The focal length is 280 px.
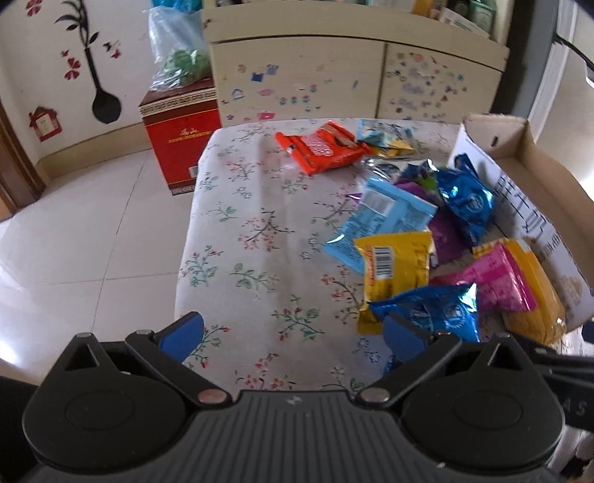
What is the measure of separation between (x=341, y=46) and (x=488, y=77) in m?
0.300

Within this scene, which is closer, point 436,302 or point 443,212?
point 436,302

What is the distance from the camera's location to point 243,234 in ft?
0.885

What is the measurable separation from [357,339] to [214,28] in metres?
0.422

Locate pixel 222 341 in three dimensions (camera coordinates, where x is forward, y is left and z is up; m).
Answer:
(0.207, 0.057, -0.073)

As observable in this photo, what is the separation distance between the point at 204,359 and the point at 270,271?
0.095m

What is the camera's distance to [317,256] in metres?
0.252

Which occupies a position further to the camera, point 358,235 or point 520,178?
point 520,178

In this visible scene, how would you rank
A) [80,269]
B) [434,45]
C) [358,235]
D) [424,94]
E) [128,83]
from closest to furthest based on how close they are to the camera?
[358,235], [434,45], [424,94], [80,269], [128,83]

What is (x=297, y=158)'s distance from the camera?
12.35 inches

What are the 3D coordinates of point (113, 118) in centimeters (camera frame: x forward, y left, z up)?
(77.2, 66.3, 47.8)

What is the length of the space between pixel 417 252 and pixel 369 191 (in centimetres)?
7.2

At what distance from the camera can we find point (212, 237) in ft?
0.886

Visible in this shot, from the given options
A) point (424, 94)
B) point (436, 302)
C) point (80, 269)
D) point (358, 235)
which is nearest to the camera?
point (436, 302)

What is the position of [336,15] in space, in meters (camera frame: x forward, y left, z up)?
(0.286, -0.061, 0.333)

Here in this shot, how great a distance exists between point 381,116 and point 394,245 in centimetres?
32.7

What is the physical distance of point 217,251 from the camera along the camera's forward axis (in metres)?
0.259

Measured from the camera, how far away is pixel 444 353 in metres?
0.074

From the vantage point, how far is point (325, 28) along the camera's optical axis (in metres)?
0.302

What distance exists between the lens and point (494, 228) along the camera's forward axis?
26.6 cm

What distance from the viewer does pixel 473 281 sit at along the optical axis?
194 millimetres

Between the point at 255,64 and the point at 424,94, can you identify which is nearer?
the point at 255,64

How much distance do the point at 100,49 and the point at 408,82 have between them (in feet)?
3.025
